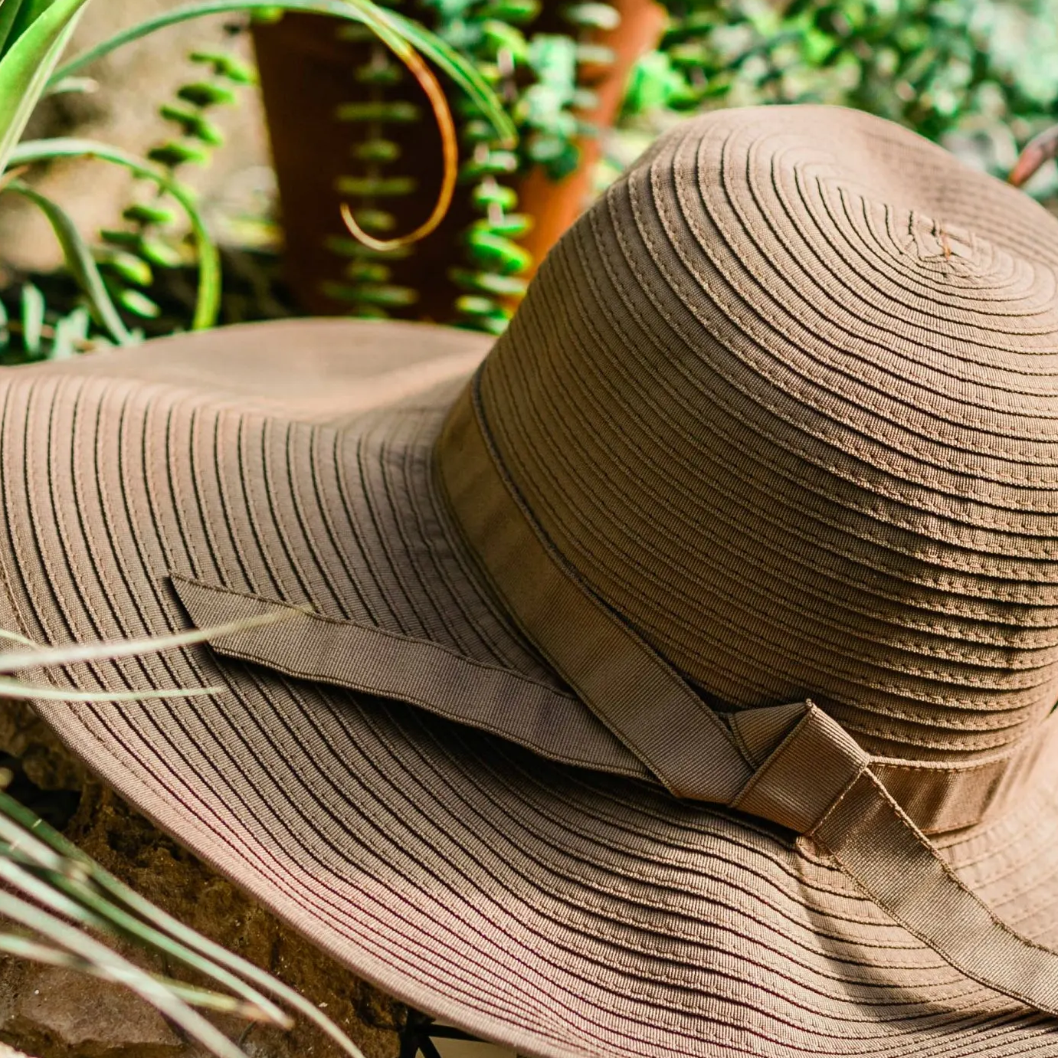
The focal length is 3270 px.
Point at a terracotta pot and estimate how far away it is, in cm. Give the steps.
Pixel: (327, 140)
Edge pixels: (270, 144), (612, 124)
Size in the image = sqrt((612 - 270)**2 + (144 - 124)**2) = 343 px
Physical size ~ 11.6 cm
Depth = focal length * physical size / size in the image = 3270 * 11.6 / 343 = 110.6 cm
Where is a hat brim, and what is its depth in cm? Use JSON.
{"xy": [629, 884], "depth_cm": 80.1}
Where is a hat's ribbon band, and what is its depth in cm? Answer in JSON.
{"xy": [702, 749], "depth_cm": 81.1}
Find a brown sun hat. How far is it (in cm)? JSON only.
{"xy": [738, 658], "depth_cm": 80.8}
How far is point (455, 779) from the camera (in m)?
0.81
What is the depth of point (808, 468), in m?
0.79
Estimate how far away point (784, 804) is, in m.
0.81
